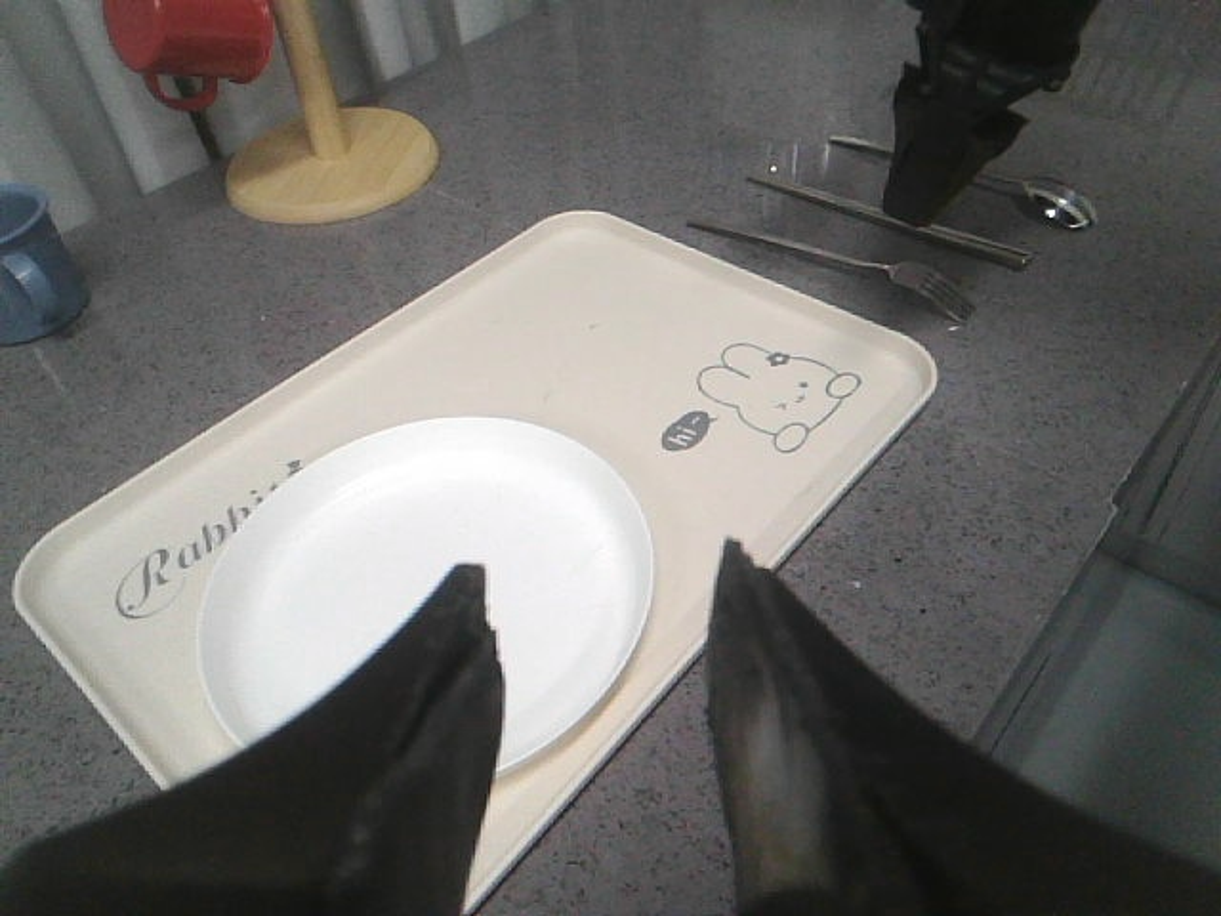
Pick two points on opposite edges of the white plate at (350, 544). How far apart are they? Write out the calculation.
Actual span ≈ 18.1 cm
Edges: (215, 565), (648, 609)
Span in pixels = √((648 − 215)² + (609 − 565)²) = 435 px
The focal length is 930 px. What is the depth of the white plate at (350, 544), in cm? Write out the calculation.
Depth = focal length × actual span / span in pixels = 930 × 18.1 / 435 = 38.7 cm
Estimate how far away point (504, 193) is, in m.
0.641
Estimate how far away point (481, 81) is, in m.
0.774
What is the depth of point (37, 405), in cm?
51.0
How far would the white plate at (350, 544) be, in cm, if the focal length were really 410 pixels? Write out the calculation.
Depth = focal length × actual span / span in pixels = 410 × 18.1 / 435 = 17.1 cm
